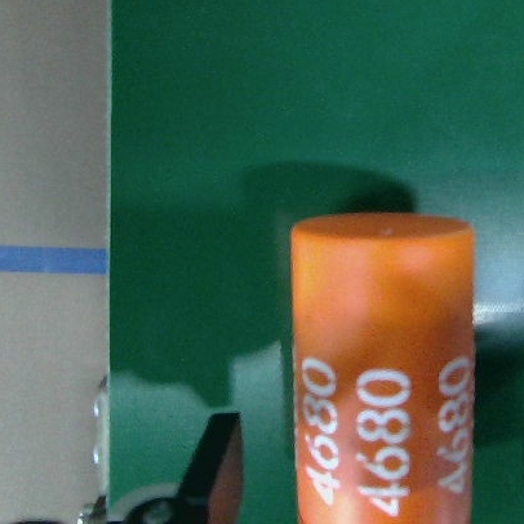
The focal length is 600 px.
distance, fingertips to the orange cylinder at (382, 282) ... 5 centimetres
